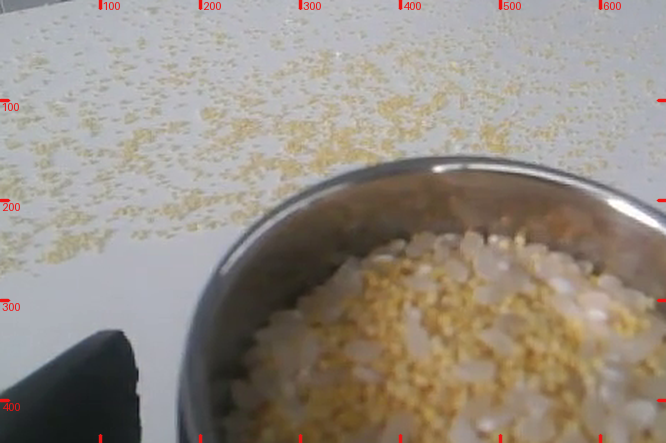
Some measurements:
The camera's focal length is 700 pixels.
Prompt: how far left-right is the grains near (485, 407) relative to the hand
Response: Right by 0.008 m.

